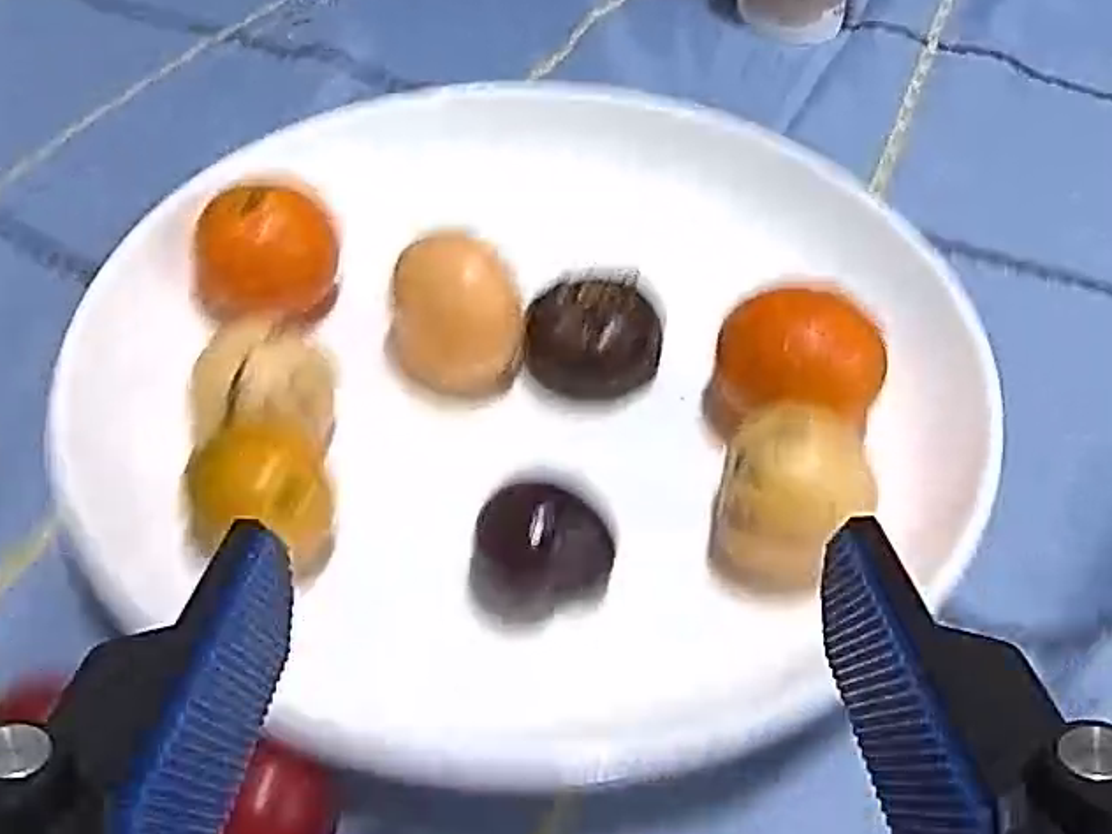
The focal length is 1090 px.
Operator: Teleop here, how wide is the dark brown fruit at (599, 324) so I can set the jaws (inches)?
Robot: About 1.5 in, judging by the image.
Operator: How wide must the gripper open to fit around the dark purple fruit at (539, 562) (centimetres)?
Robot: Maybe 3.3 cm.
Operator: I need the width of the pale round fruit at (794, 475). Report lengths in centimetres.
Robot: roughly 3.4 cm
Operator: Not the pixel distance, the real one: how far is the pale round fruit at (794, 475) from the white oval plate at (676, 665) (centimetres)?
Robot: Straight line: 5.3 cm.
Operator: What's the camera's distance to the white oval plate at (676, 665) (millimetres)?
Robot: Its depth is about 242 mm.
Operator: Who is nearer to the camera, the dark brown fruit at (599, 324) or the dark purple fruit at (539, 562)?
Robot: Pretty sure it's the dark purple fruit.
